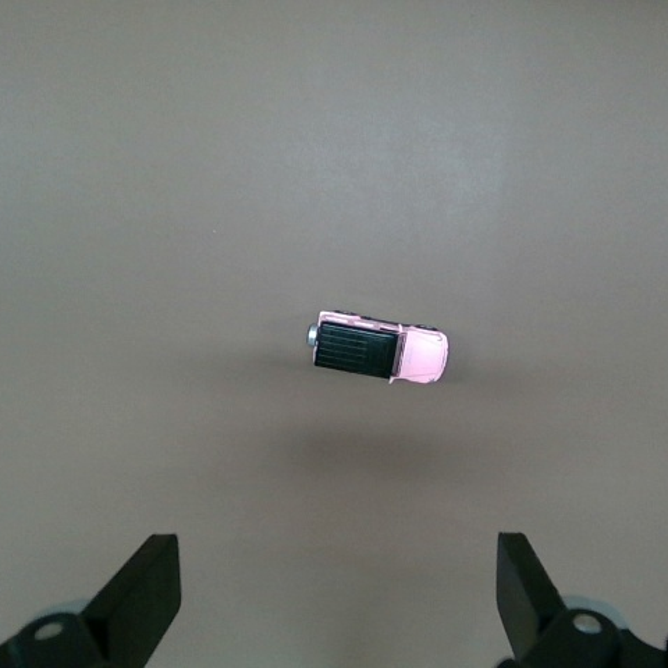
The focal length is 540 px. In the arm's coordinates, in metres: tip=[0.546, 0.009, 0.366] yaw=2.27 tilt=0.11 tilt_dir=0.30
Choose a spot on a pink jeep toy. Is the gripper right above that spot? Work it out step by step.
Pink jeep toy: pixel (358, 344)
Spot straight below the gripper: (376, 345)
Error right in the image ≈ -0.015 m
Error up in the image ≈ 0.001 m
Image right, in the arm's axes = (cos(yaw), sin(yaw)) = (cos(2.27), sin(2.27)) = (-0.644, 0.765)
Image up, in the arm's axes = (-sin(yaw), cos(yaw)) = (-0.765, -0.644)
Move = error right × image right + error up × image up = -0.015 × (-0.644, 0.765) + 0.001 × (-0.765, -0.644) = (0.009, -0.012) m
New position = tip + move = (0.546, 0.009) + (0.009, -0.012) = (0.555, -0.003) m
Distance to move = √(0.009² + (-0.012)²) = 0.015 m
Lined up (within 0.02 m)? 0.015 < 0.02, so yes
